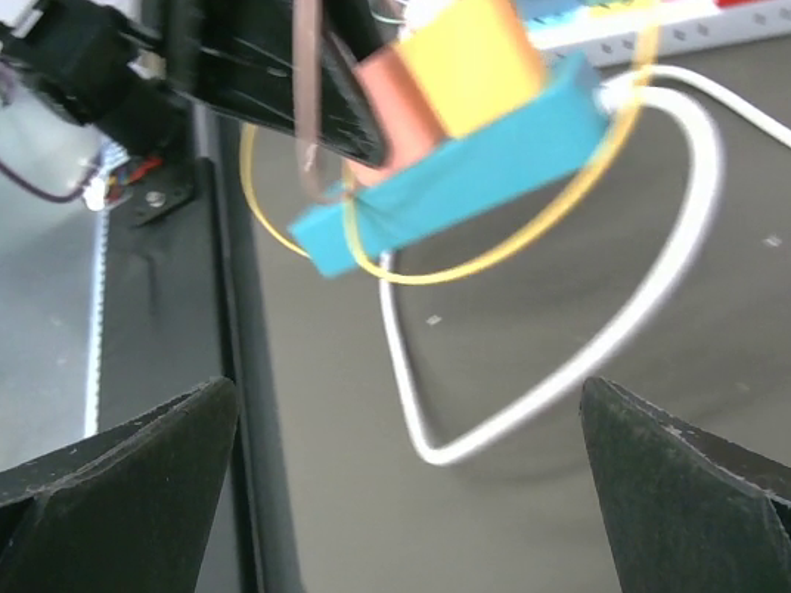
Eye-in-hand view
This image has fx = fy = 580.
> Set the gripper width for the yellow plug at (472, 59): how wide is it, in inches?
Roughly 1.7 inches.
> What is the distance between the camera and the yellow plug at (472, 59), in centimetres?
Roughly 20.3 centimetres.
